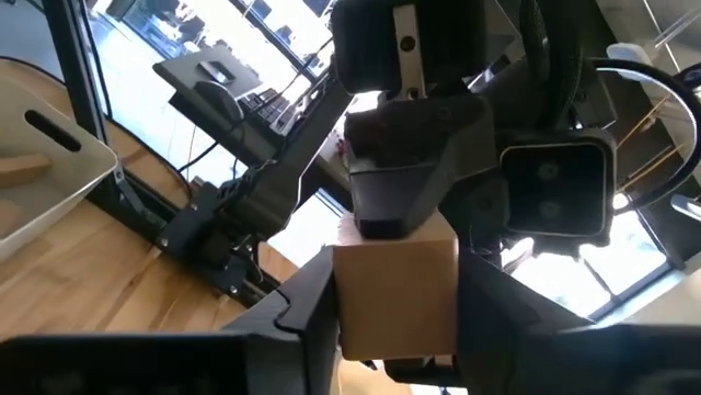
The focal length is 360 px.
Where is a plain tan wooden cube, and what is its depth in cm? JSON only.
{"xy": [395, 274], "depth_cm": 8.3}
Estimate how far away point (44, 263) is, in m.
0.334
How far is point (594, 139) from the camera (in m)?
0.172
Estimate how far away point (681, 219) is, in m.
3.688
